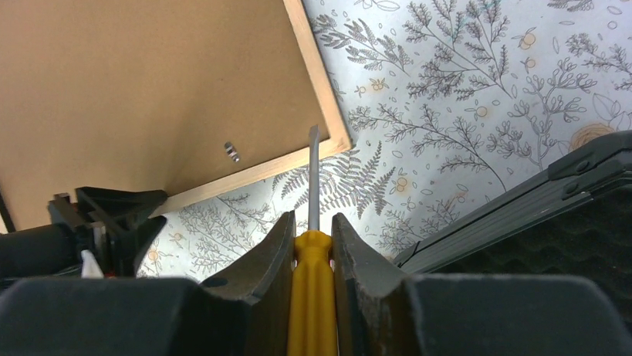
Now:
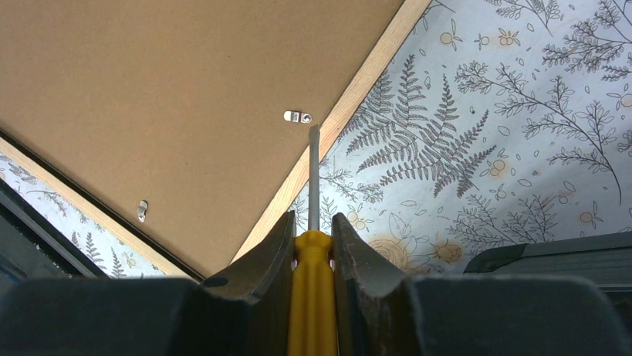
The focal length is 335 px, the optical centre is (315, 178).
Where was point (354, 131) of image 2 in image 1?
[283, 179]
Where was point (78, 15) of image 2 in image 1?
[62, 134]
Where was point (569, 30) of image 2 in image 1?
[420, 70]
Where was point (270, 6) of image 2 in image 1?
[199, 99]
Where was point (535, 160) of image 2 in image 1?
[429, 172]
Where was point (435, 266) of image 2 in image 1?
hidden
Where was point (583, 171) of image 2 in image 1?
[468, 172]
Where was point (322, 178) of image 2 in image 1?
[267, 221]
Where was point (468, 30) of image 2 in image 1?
[348, 85]
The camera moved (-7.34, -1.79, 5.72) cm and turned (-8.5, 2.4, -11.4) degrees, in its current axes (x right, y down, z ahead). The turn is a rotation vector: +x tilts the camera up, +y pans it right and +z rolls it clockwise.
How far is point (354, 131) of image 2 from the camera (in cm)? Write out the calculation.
In image 1: (283, 179)
Lens distortion: small
With the camera's turn undone = (283, 179) rotated by (8.5, -2.4, 11.4) degrees = (274, 121)
Shift in x = 274 - 354 = -80 px
Pixels from centre = 274 - 315 = -41 px
Depth = (focal length · move right - pixels from centre · move ahead) / shift = (335 · (-7.34) - (-41) · 5.72) / (-80) = (-2458.9 - (-234.52)) / (-80) = -2224.38 / (-80) = 27.8 cm
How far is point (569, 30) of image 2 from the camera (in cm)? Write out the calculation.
In image 1: (420, 70)
Lens distortion: small
With the camera's turn undone = (420, 70) rotated by (8.5, -2.4, 11.4) degrees = (435, 37)
Shift in x = 435 - 569 = -134 px
Pixels from centre = 435 - 315 = 120 px
Depth = (focal length · move right - pixels from centre · move ahead) / shift = (335 · (-7.34) - 120 · 5.72) / (-134) = (-2458.9 - 686.4) / (-134) = -3145.3 / (-134) = 23.5 cm
